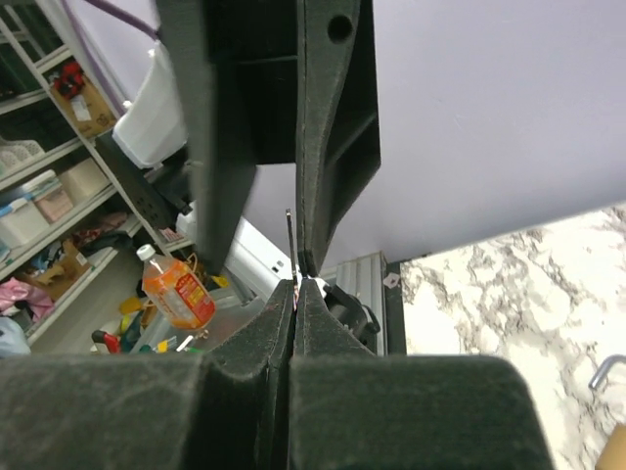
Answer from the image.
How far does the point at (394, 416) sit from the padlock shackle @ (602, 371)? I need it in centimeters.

45.3 centimeters

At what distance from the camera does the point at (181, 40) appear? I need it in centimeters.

13.2 centimeters

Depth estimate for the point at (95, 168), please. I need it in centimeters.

240.1 centimeters

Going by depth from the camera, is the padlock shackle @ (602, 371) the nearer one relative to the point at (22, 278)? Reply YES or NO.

YES

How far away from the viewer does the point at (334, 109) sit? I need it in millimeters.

125 millimeters

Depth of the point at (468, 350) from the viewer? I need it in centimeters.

50.1 centimeters

